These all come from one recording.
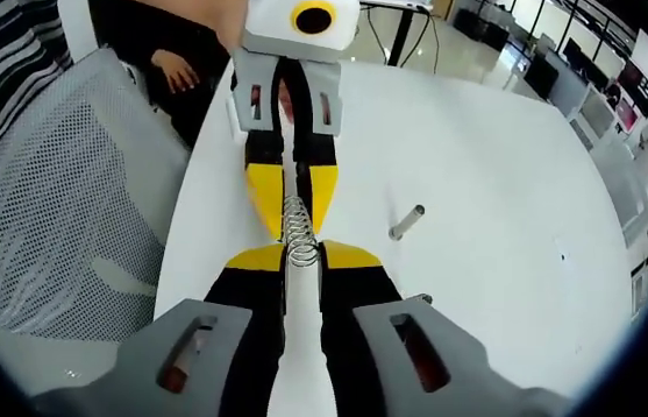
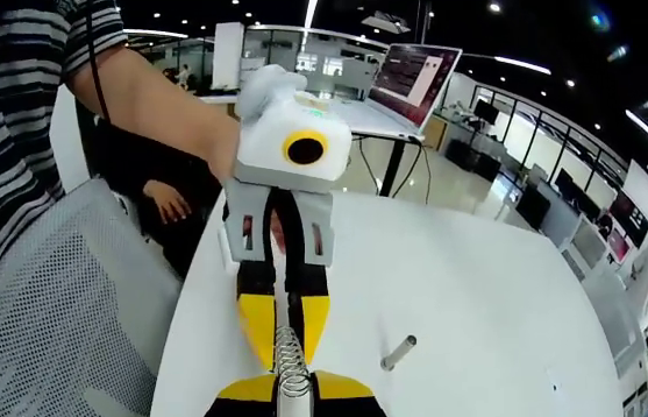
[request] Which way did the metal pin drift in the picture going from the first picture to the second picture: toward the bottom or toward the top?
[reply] Toward the bottom
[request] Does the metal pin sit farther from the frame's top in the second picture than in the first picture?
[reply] Yes
